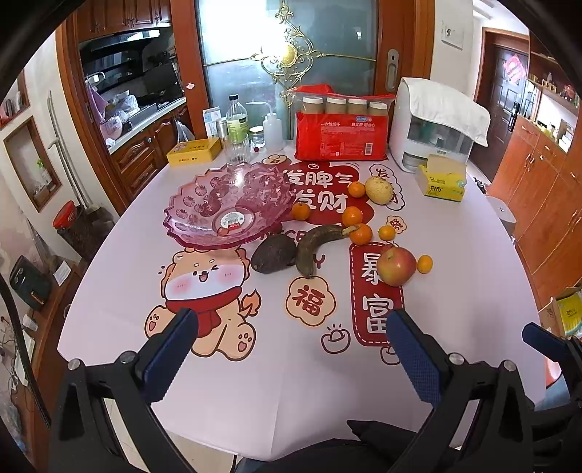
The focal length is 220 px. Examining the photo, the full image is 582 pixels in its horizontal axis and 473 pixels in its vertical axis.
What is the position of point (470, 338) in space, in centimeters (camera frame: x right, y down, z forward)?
(32.7, 16.6, 27.9)

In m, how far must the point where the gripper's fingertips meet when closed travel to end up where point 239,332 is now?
0.23

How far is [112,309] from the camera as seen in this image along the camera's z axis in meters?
0.34

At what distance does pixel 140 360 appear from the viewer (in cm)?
6.3

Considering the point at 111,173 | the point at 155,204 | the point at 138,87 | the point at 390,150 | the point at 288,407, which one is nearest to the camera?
the point at 288,407

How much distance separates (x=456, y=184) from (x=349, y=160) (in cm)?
33.9

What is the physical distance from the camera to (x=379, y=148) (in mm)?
609

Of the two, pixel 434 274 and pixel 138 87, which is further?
pixel 138 87

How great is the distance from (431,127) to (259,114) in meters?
0.58

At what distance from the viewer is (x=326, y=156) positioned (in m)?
0.62

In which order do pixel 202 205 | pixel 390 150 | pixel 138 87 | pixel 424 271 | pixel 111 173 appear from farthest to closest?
1. pixel 138 87
2. pixel 111 173
3. pixel 390 150
4. pixel 202 205
5. pixel 424 271

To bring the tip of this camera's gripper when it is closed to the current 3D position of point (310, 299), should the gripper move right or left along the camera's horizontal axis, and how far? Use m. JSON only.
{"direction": "right", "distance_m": 0.034}

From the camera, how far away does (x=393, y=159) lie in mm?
657

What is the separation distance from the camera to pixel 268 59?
0.55 metres

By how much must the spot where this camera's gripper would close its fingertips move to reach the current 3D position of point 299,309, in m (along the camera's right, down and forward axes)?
(0.016, 0.065, 0.219)

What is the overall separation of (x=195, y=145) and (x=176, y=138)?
54.03 inches

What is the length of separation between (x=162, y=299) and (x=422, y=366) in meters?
0.42

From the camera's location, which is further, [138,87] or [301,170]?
[138,87]

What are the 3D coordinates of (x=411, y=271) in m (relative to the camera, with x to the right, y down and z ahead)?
(0.204, 0.041, 0.333)

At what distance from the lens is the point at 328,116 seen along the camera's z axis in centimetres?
52.7

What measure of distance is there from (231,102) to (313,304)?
662mm

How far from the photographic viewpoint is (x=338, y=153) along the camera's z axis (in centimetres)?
61.5

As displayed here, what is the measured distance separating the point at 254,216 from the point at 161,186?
1.231 ft

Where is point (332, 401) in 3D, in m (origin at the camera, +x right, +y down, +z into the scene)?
(0.060, 0.215, 0.252)

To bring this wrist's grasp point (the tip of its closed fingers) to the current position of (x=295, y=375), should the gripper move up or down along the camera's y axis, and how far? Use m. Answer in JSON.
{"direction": "down", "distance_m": 0.147}

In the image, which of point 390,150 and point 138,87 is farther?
point 138,87

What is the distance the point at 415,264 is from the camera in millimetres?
337
